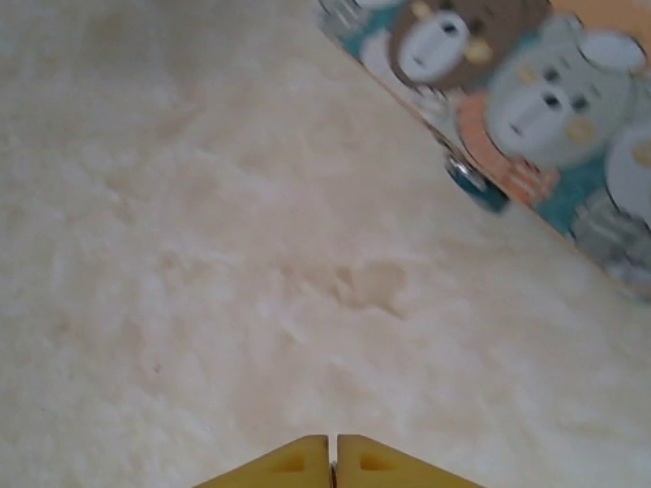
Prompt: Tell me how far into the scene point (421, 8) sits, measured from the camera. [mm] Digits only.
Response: 200

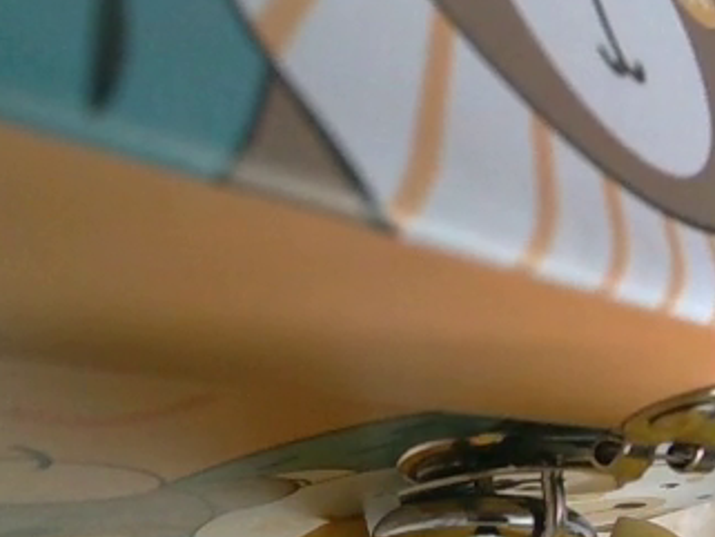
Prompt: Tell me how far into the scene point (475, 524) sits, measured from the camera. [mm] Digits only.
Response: 77

